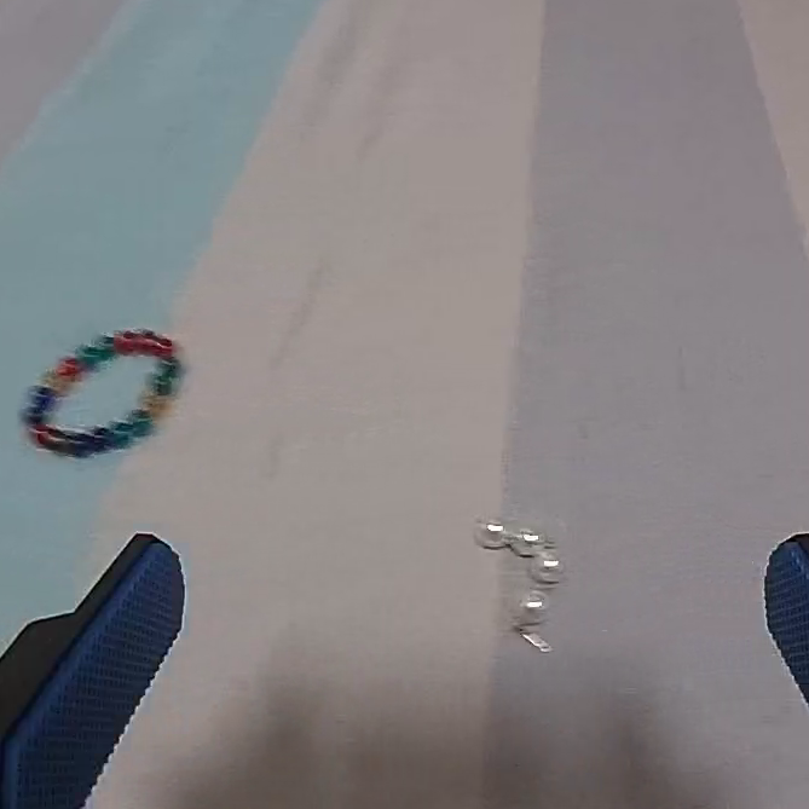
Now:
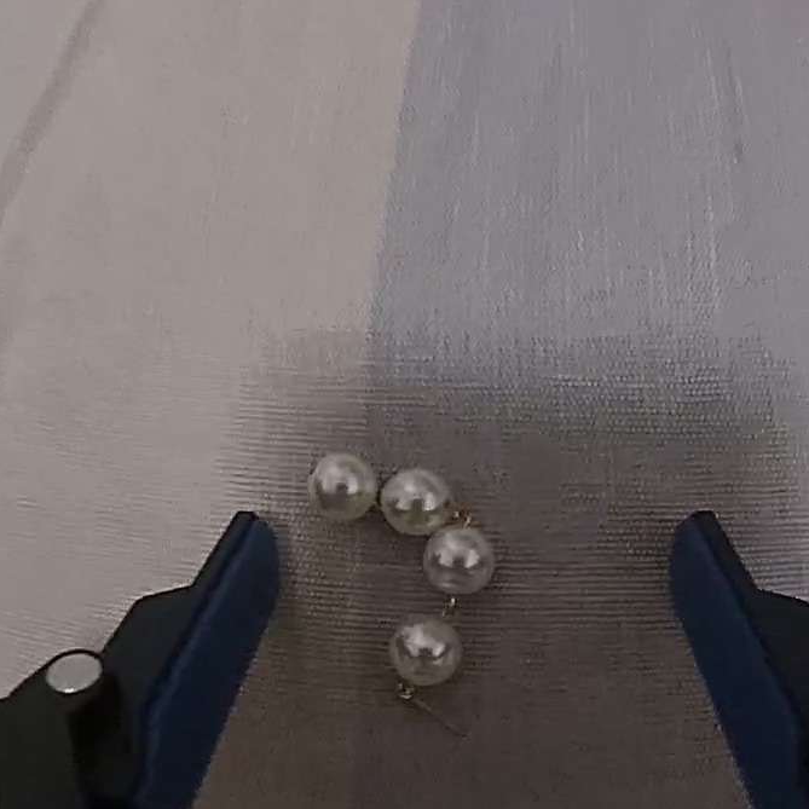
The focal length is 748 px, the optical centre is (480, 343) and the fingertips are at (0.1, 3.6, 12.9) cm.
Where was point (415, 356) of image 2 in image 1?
[527, 472]
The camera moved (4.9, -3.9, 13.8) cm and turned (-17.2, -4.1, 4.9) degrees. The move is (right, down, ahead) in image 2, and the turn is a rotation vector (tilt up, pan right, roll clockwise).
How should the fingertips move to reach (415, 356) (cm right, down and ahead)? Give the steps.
In image 1: (527, 472)
Lens distortion: small
Without the rotation = (527, 472) rotated by (17.2, 4.1, -4.9) degrees = (582, 239)
Disparity in x = 582 - 415 = 167 px
Pixels from centre = 582 - 480 = 102 px
Depth = (focal length · move right - pixels from centre · move ahead) / disparity = (748 · 4.9 - 102 · 13.8) / 167 = (3665.2 - 1407.6) / 167 = 2257.6 / 167 = 13.5 cm
Right of the camera = (x - centre x) · depth / focal length = (415 - 480) · 13.5 / 748 = -1.2 cm
Down from the camera = (y - centre y) · depth / focal length = (356 - 343) · 13.5 / 748 = 0.2 cm
From the fingertips = (right, down, depth) - fingertips = (-1.2, 0.2, 13.5) - (0.1, 3.6, 12.9) = (-1.3, -3.4, 0.6) cm
Between the fingers? no
